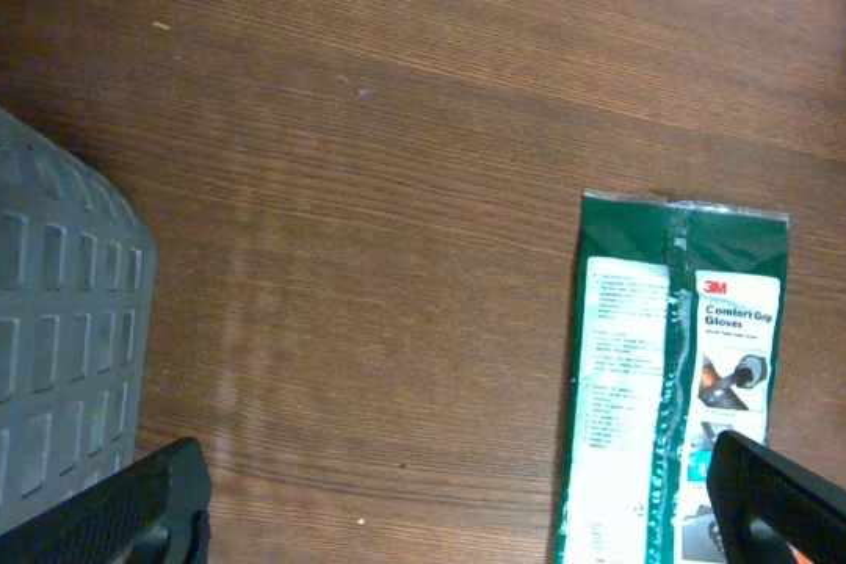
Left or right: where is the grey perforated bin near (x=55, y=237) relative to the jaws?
left
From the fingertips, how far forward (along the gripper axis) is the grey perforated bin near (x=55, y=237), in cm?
11.6 centimetres
